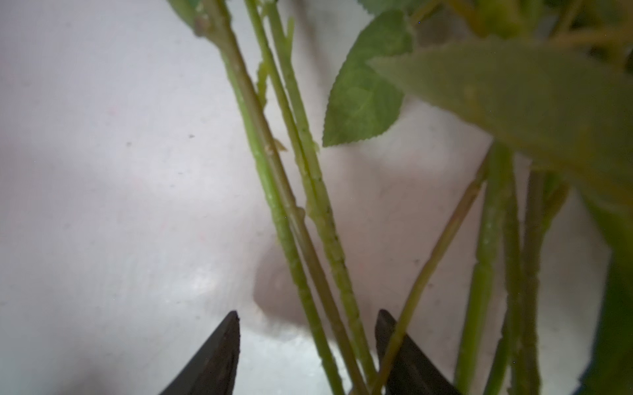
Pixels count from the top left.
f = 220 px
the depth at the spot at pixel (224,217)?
around 11.1 cm
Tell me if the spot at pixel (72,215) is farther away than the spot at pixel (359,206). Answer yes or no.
yes
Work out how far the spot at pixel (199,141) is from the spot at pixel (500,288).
around 15.1 cm
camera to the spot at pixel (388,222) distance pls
around 10.2 cm
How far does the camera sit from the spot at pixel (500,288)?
around 9.6 cm
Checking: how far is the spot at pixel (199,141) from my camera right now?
around 10.9 cm
